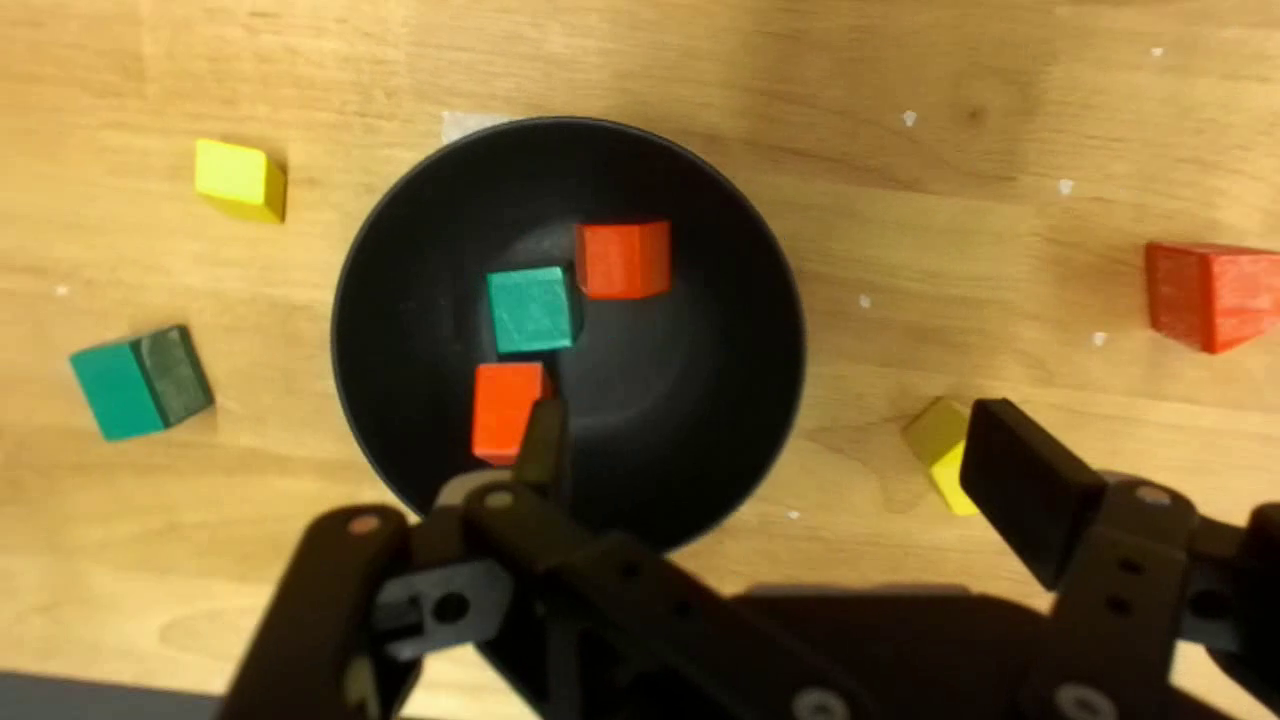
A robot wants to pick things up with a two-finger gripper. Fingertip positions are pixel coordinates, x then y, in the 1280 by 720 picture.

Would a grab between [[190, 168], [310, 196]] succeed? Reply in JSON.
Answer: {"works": true}

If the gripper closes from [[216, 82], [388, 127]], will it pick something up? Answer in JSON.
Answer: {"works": false, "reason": "misses"}

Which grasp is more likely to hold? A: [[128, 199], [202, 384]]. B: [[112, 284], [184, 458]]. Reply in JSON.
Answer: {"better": "B", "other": "finger_hits_object"}

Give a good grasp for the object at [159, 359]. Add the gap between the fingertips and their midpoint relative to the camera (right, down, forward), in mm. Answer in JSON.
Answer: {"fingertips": [[152, 448], [190, 292]], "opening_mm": 80, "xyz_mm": [-211, 4, 329]}

